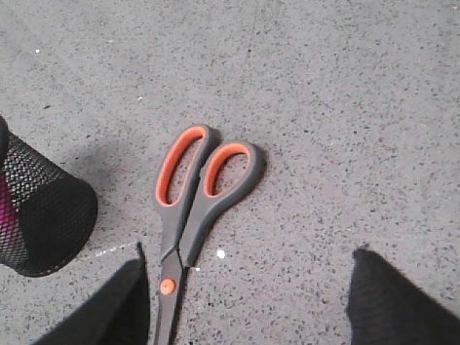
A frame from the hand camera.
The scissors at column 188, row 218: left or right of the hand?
Left.

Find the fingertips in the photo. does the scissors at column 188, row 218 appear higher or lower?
Higher.

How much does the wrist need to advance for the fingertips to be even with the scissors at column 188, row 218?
~0.188 meters.

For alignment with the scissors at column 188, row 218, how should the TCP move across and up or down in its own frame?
Left by 0.041 meters; down by 0.078 meters.

